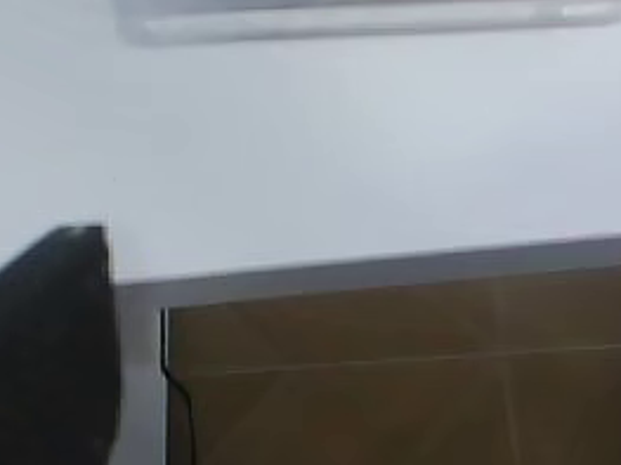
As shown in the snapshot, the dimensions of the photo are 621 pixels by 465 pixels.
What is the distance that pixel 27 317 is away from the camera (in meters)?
0.099

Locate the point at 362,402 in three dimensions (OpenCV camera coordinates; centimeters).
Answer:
(5.1, 16.1, 113.8)

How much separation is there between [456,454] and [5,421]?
3.440 feet

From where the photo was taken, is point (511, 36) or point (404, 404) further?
point (404, 404)

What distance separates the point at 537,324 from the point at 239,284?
910 mm

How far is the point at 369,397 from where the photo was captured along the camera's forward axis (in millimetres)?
1140

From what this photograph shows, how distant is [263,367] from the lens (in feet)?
3.799

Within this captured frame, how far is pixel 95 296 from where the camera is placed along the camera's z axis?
116mm

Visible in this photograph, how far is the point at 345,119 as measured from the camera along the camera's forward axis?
0.992 ft

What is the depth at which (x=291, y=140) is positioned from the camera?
11.84 inches

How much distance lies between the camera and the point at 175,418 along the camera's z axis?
115.1cm

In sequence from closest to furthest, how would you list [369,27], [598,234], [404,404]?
[598,234]
[369,27]
[404,404]

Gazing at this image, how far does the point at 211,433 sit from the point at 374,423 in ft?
0.504

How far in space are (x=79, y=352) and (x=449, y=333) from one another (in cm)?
106.7

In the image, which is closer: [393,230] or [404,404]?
[393,230]

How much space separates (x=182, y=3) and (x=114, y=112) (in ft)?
0.128

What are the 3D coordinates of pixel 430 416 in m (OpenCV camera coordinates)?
(0.115, 0.174, 1.130)

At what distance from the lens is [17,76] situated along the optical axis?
1.037ft

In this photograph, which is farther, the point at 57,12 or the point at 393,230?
the point at 57,12

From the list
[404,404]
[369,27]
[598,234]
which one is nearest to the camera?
[598,234]

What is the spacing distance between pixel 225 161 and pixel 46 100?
0.053 meters

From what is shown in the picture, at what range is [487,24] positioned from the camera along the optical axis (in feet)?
1.028

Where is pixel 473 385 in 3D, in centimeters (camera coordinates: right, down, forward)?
(15.8, 14.7, 114.0)
